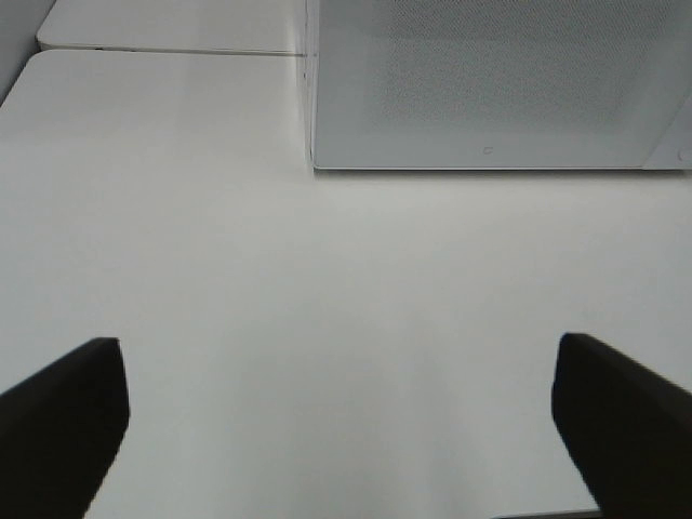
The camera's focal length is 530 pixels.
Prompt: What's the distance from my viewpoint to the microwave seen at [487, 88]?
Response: 17.5 inches from the camera.

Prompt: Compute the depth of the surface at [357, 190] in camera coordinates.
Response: That's 20.1 inches.

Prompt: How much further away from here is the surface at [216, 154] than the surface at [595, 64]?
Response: About 4.1 inches further away.

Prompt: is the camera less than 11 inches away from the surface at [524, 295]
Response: no

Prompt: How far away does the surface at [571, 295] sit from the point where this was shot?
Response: About 17.3 inches from the camera.

